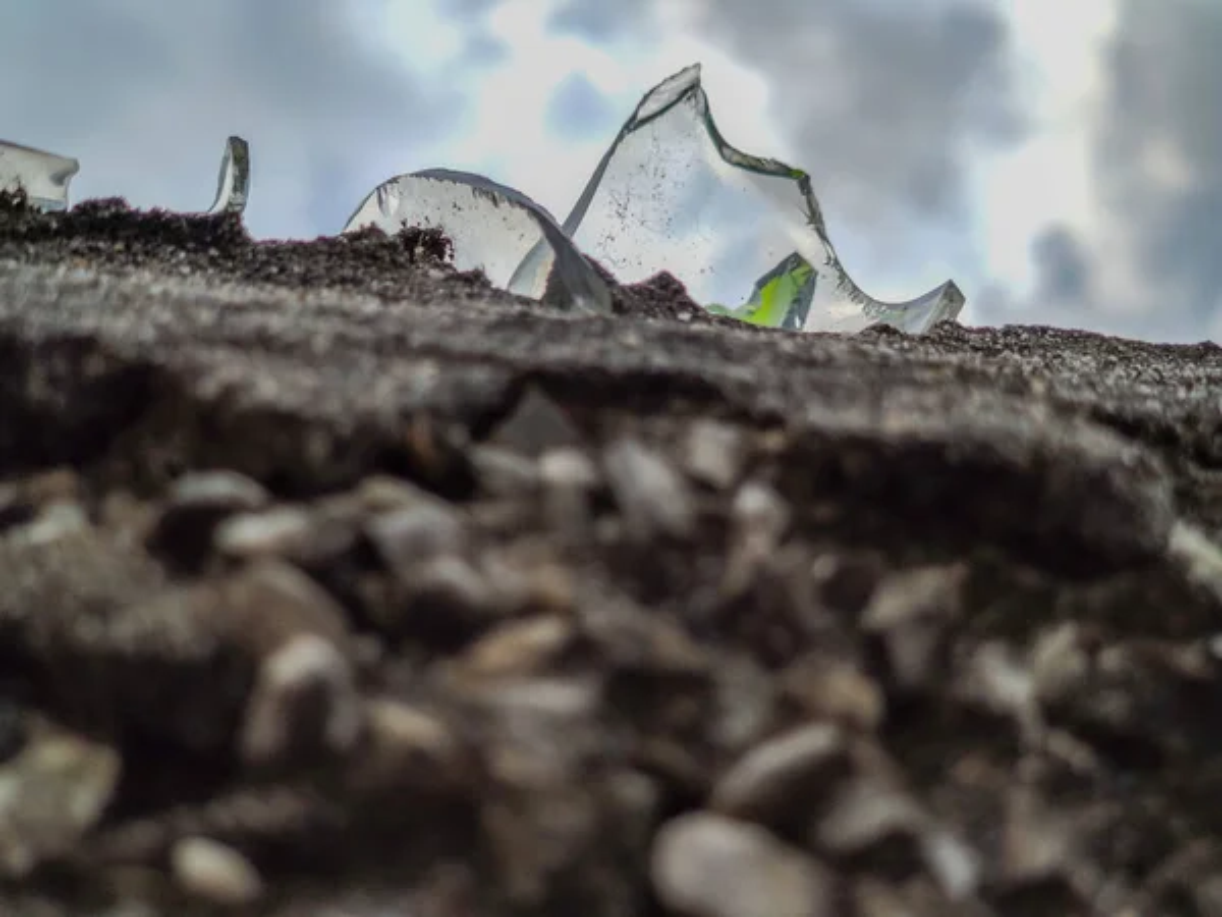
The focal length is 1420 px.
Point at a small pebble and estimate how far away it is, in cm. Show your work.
Position in the image: (648, 492)
Edge pixels: (614, 443), (683, 536)
Apparent size = √((683 - 614)² + (536 - 443)²) = 116 px
Actual size ≈ 1.9 cm
Depth = focal length × actual size / apparent size = 1420 × 1.9 / 116 = 23.3 cm
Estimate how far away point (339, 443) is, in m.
0.233
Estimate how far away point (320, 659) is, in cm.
21.0
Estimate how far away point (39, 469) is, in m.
0.243
